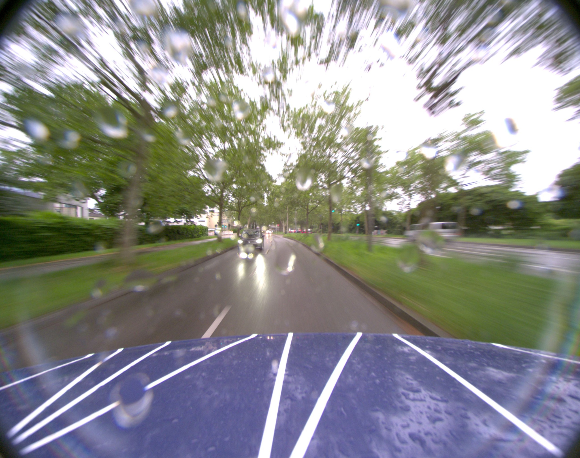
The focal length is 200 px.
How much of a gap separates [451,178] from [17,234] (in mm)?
38772

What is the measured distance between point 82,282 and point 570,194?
31.1 metres

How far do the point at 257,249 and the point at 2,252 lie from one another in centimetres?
1361

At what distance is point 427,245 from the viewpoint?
19.8 feet

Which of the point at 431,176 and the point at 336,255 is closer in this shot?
the point at 431,176

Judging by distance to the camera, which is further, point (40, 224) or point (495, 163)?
point (495, 163)

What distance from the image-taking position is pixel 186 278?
7362 millimetres

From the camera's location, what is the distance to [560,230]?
2076 cm

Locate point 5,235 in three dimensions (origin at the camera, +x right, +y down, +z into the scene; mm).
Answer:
(-15554, 208, 11094)

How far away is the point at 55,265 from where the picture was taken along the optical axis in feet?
34.3

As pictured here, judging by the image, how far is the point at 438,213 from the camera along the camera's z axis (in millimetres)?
30520

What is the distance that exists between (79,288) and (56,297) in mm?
1195

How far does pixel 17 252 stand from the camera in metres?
11.5

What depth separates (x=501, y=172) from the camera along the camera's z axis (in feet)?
55.1

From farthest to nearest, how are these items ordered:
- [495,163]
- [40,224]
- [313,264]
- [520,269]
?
[495,163], [40,224], [313,264], [520,269]

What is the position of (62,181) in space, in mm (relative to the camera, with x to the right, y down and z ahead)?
(-22243, -4837, 19825)

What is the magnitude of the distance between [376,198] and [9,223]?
41.5 m

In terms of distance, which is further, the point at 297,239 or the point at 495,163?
the point at 297,239

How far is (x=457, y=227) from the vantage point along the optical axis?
640 inches

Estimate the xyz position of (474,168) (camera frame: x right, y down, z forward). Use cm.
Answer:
(1649, -566, 1834)

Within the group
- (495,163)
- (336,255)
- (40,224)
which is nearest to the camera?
(336,255)

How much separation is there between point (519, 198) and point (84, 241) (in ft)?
135

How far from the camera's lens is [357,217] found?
5531 centimetres
